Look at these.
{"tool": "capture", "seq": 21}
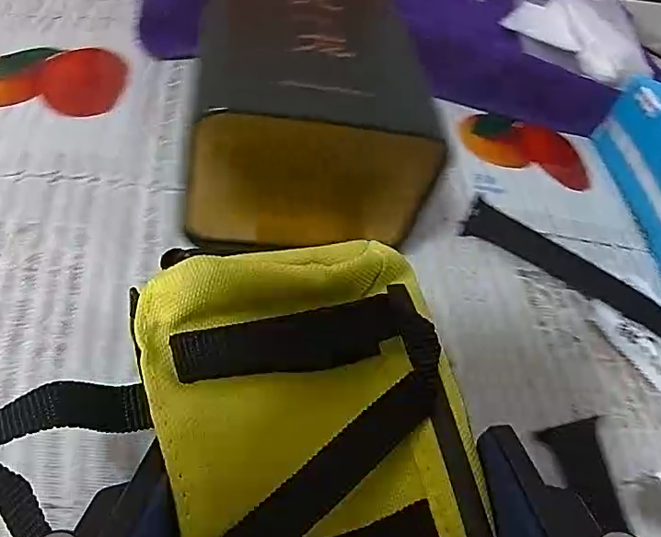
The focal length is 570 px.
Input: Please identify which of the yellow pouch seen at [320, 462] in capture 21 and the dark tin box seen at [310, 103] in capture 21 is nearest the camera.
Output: yellow pouch
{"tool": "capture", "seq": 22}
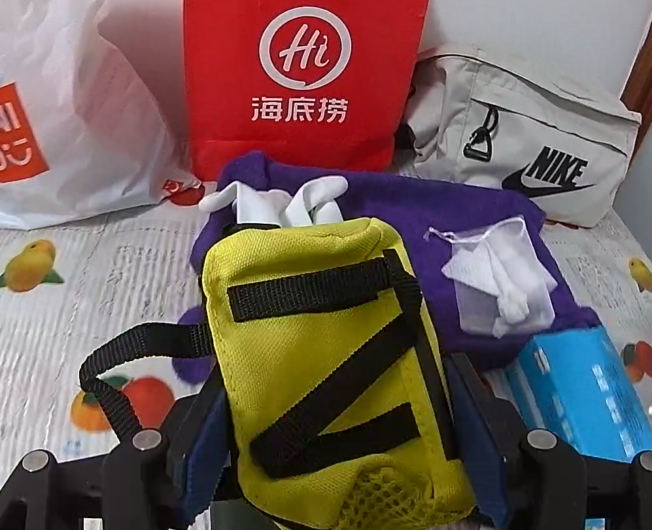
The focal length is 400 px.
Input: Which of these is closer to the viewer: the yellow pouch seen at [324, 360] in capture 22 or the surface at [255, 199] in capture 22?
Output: yellow pouch seen at [324, 360] in capture 22
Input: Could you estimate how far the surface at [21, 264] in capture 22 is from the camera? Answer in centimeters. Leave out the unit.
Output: 31.0
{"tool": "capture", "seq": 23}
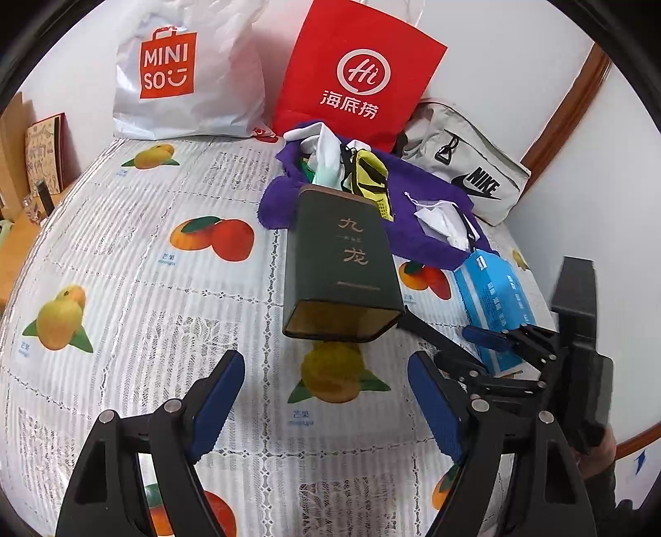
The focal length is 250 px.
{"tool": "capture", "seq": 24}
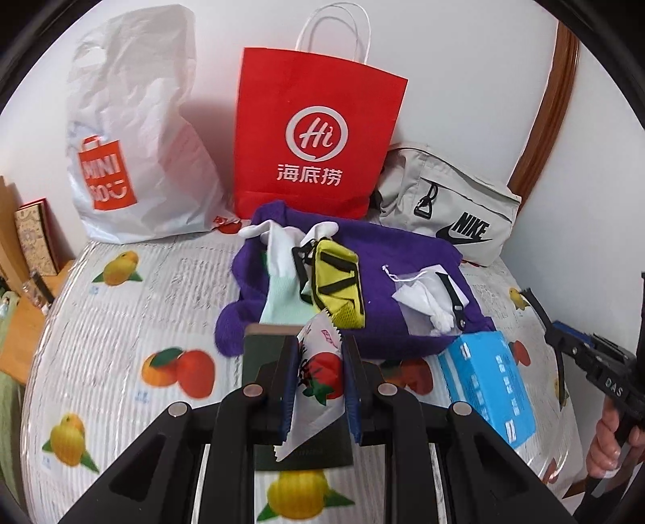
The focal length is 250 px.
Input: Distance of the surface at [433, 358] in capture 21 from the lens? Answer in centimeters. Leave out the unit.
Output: 12.3
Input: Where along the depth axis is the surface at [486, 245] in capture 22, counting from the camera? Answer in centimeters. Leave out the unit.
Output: 35.8
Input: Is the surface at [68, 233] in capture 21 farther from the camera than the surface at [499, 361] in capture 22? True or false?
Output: false
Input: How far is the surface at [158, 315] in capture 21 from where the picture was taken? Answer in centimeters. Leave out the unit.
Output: 11.3
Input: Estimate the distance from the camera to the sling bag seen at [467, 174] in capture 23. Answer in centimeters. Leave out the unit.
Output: 40.8
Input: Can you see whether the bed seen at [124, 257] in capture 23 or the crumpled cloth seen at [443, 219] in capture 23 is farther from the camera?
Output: crumpled cloth
